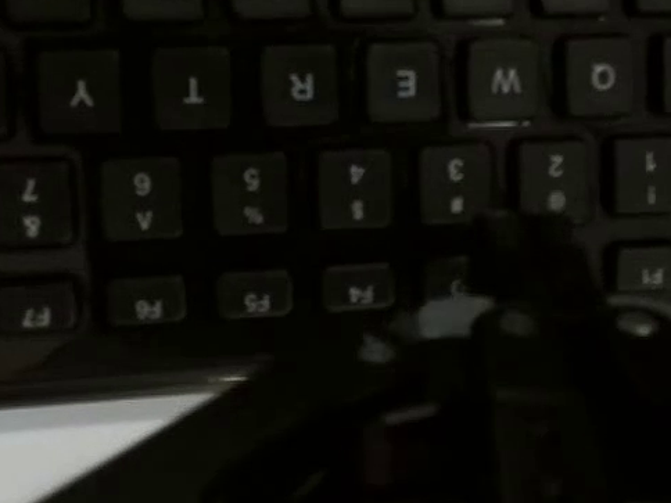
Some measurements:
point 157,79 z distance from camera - 173 mm
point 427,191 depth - 185 mm
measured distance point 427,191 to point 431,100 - 17 mm
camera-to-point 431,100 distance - 182 mm
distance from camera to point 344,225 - 183 mm
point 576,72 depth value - 187 mm
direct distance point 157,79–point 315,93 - 28 mm
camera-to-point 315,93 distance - 178 mm
